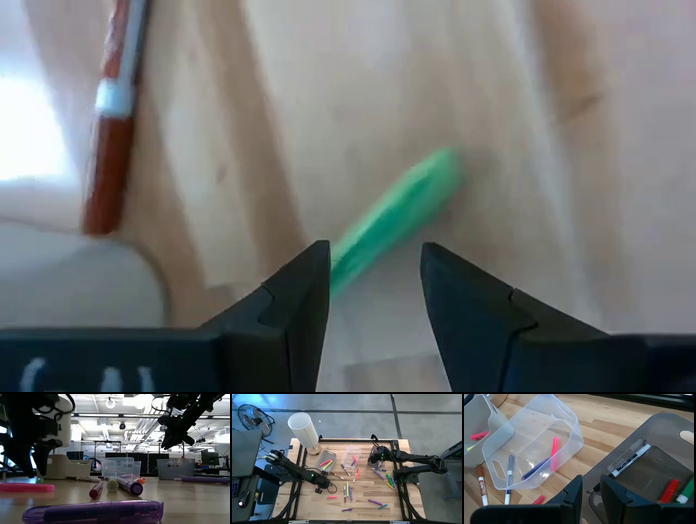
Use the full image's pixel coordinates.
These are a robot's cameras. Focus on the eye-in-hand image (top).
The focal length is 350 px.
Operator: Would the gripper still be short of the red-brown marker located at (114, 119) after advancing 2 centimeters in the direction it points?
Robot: yes
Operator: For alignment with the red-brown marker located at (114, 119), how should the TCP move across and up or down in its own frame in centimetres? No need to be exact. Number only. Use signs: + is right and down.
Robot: (-10, -4)
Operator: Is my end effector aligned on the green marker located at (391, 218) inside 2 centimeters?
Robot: yes
